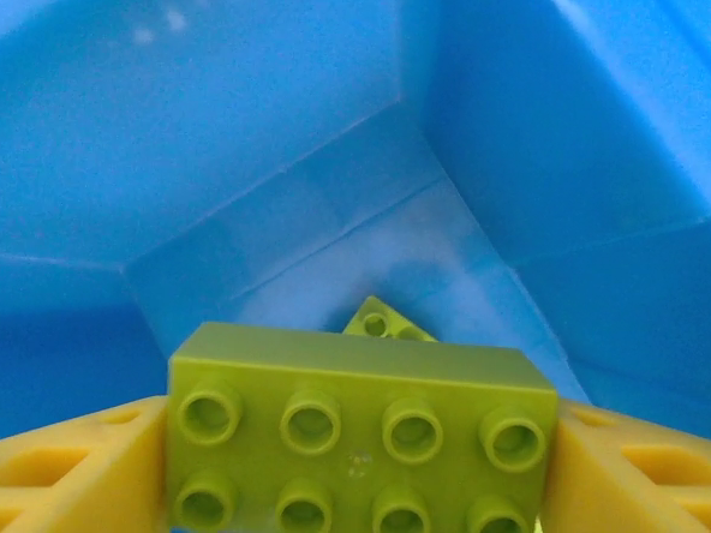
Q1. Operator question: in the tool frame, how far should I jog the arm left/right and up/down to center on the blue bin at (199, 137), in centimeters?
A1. 4.1 cm to the left, then 4.4 cm up

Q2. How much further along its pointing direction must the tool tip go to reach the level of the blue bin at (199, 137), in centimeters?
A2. 5.5 cm

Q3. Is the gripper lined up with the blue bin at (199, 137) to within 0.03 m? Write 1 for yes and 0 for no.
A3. 0

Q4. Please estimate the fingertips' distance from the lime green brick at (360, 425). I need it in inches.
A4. 0.7 in

